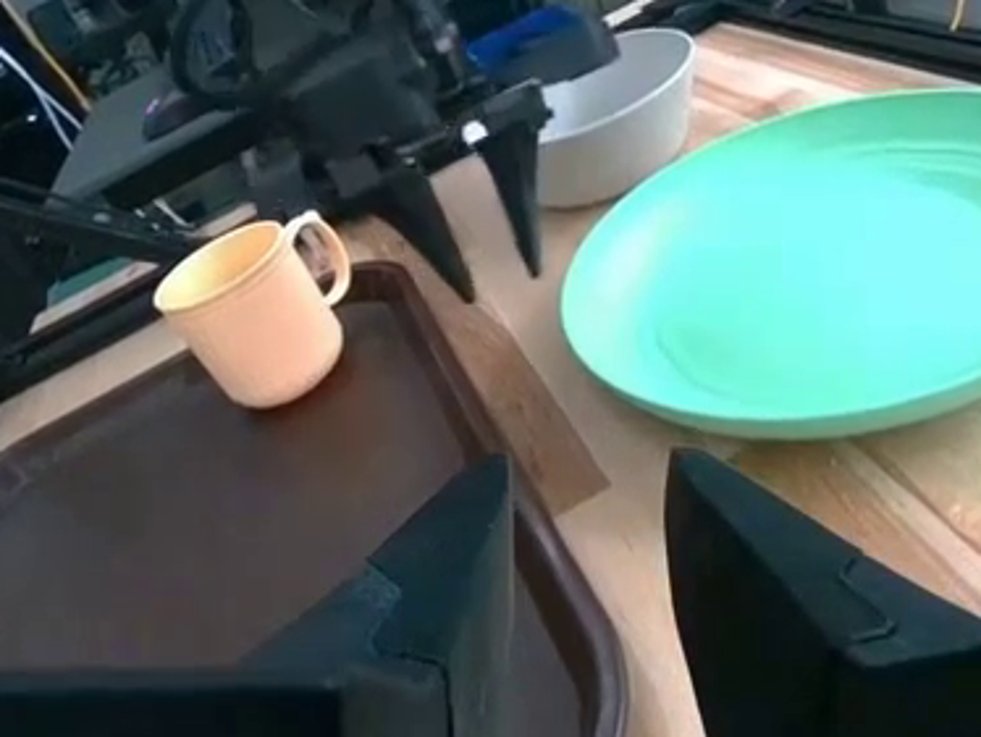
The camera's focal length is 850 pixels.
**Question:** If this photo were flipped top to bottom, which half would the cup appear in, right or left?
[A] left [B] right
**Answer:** A

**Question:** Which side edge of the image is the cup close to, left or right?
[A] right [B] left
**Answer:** B

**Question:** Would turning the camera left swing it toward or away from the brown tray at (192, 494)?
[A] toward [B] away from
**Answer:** A

